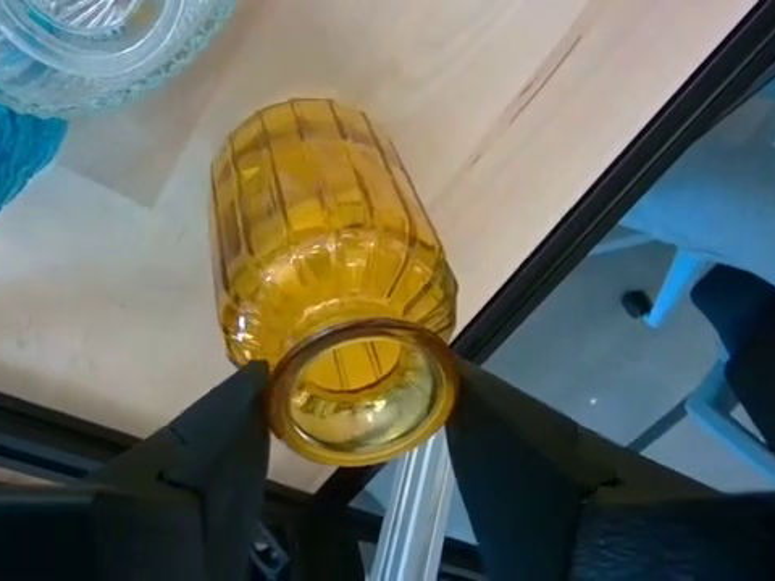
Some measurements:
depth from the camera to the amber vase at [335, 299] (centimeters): 10.2
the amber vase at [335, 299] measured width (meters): 0.050
